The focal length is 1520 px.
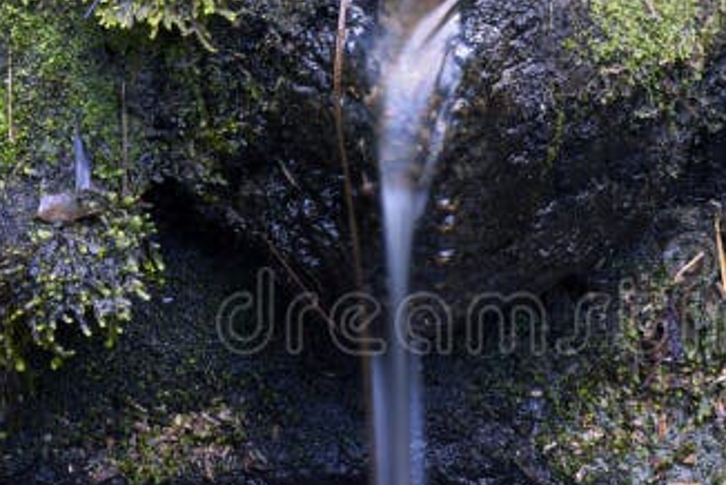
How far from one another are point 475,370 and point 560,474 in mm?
344

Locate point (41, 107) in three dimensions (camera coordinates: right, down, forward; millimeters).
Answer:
(-728, -306, 3614)

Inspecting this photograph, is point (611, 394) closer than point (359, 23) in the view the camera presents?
No

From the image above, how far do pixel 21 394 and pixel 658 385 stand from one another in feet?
5.17

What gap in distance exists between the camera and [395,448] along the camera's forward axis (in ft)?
12.1

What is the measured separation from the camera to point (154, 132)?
3582mm

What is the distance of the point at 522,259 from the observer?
141 inches

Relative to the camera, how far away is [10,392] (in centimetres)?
377

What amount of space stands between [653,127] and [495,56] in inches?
19.1

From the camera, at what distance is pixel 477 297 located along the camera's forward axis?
3.63 m

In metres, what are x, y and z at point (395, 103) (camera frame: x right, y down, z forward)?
(0.07, -0.30, 3.27)

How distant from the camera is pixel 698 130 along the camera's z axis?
366 centimetres

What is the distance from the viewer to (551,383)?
3.86 m

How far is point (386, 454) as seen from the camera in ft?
12.1

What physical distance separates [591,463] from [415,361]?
522mm

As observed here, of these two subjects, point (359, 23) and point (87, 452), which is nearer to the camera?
point (359, 23)

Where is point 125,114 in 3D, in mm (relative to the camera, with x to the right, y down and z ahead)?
(-534, -291, 3581)

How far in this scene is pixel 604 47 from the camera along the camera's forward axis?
3.30 meters

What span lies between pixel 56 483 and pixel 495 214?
1313 millimetres

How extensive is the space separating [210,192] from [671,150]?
1.08 meters
